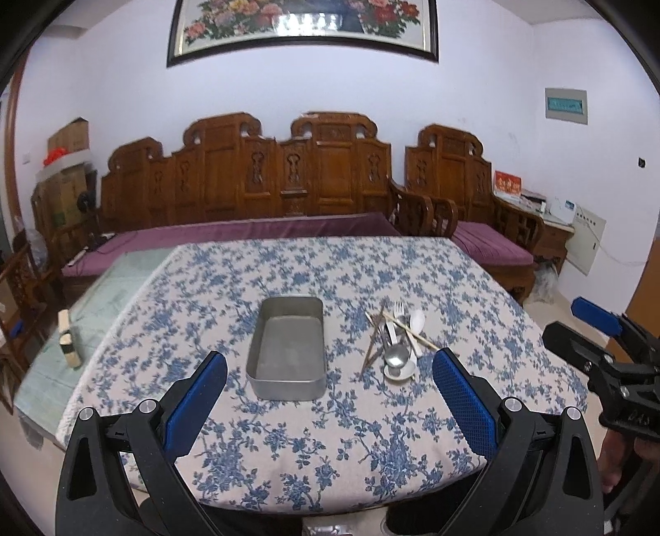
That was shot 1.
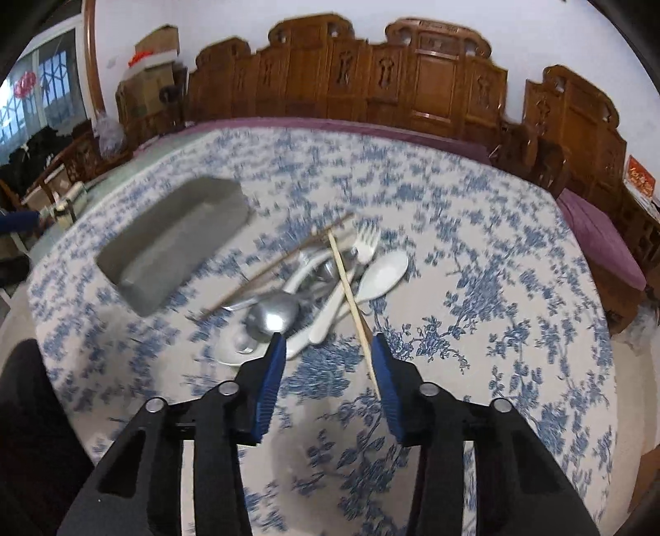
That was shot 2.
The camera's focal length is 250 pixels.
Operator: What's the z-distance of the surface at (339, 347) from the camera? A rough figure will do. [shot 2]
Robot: 0.21 m.
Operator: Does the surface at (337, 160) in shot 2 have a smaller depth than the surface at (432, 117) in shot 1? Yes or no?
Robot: Yes.
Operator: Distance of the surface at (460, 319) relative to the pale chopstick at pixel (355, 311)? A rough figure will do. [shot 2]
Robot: 0.11 m.
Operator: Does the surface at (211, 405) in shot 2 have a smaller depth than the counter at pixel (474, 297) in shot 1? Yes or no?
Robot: Yes.
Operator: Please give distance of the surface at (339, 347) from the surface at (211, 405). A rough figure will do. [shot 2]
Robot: 0.15 m.
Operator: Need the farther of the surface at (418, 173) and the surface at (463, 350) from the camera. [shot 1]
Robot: The surface at (418, 173).
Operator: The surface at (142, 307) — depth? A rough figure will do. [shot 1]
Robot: 0.53 m.
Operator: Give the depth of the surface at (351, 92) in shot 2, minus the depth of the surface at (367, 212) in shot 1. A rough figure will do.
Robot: -0.47 m.
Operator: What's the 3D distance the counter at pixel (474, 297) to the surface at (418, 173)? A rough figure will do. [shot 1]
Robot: 1.15 m.
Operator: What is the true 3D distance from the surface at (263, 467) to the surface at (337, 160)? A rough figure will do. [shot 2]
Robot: 0.51 m.
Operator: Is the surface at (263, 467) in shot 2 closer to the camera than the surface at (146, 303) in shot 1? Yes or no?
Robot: Yes.
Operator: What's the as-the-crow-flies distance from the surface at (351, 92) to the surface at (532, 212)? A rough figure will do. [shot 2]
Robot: 1.10 m.
